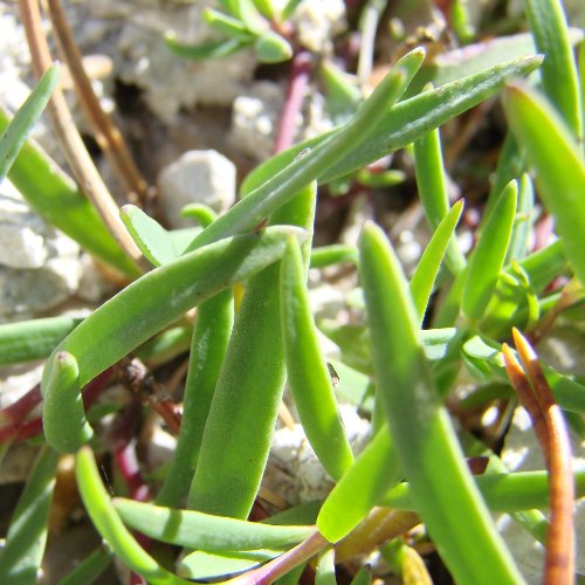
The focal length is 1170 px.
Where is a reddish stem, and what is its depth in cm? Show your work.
Pixel: (293, 100)
Edges: (280, 151), (305, 50)
Apparent size = sqrt((305 - 280)^2 + (151 - 50)^2) = 104 px
Real size ≈ 1.2 cm
Depth = focal length * real size / apparent size = 1170 * 1.2 / 104 = 13.5 cm
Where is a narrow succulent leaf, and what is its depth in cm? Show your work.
Pixel: (248, 387)
Edges: (218, 514), (307, 186)
Apparent size = sqrt((307 - 218)^2 + (514 - 186)^2) = 340 px
Real size ≈ 2.6 cm
Depth = focal length * real size / apparent size = 1170 * 2.6 / 340 = 8.9 cm
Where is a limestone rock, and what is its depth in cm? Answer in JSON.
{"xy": [197, 184], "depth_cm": 12.2}
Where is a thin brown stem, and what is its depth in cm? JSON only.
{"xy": [148, 390], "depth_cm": 10.4}
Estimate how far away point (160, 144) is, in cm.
13.6
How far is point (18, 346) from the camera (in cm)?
10.1
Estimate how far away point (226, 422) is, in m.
0.090
